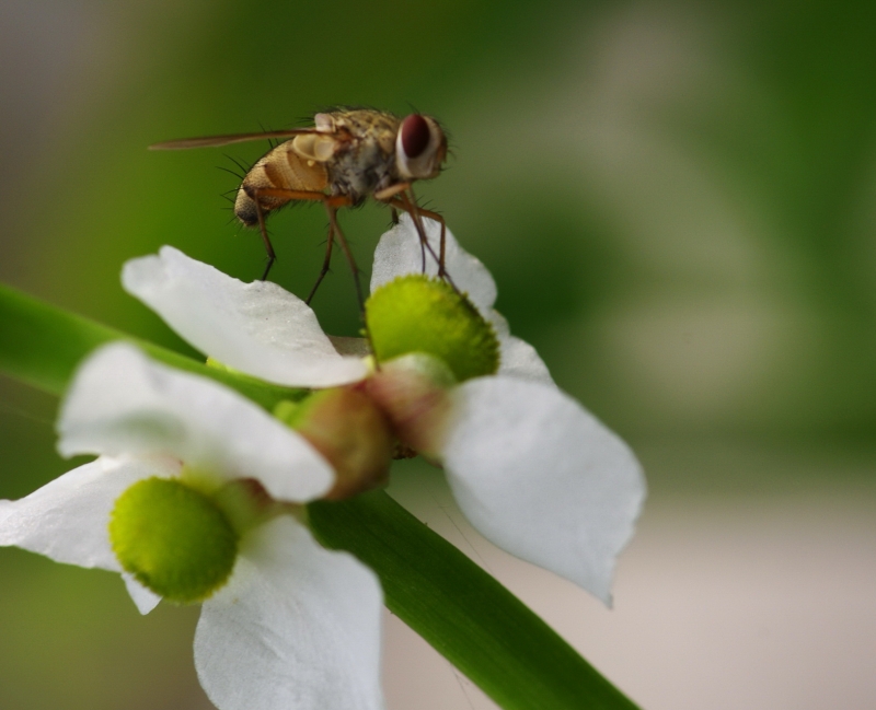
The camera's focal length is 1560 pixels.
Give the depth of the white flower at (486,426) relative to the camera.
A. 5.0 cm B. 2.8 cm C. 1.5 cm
A. 5.0 cm
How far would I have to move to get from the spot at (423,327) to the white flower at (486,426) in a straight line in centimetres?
0.5 cm.
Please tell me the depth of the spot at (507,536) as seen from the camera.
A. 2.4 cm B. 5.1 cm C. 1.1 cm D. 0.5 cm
B. 5.1 cm
